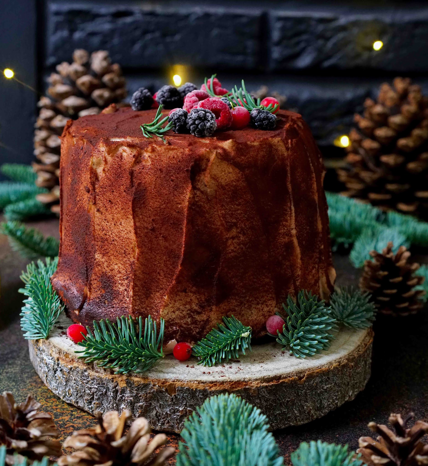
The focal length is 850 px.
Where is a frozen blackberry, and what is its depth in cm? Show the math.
Position in the image: (201, 122)
Edges: (191, 110), (211, 133)
Size in pixels = sqrt((211 - 191)^2 + (133 - 110)^2) = 30 px
Actual size: about 1.9 cm
Depth = focal length * actual size / size in pixels = 850 * 1.9 / 30 = 53.8 cm
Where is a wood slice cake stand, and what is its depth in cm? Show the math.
Position in the image: (198, 383)
Edges: (44, 381), (366, 381)
Size in pixels = 366 - 44 = 322 px
Actual size: about 19.0 cm
Depth = focal length * actual size / size in pixels = 850 * 19.0 / 322 = 50.2 cm
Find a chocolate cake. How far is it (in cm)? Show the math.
Position in the image: (189, 222)
Edges: (61, 220), (327, 225)
Size in pixels = sqrt((327 - 61)^2 + (225 - 220)^2) = 266 px
Actual size: about 16.1 cm
Depth = focal length * actual size / size in pixels = 850 * 16.1 / 266 = 51.4 cm
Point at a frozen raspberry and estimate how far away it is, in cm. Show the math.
Position in the image: (217, 112)
Edges: (205, 99), (230, 124)
Size in pixels = sqrt((230 - 205)^2 + (124 - 99)^2) = 35 px
Actual size: about 2.2 cm
Depth = focal length * actual size / size in pixels = 850 * 2.2 / 35 = 53.4 cm
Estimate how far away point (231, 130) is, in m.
0.53
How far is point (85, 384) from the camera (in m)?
0.51
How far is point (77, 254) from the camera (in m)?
0.54
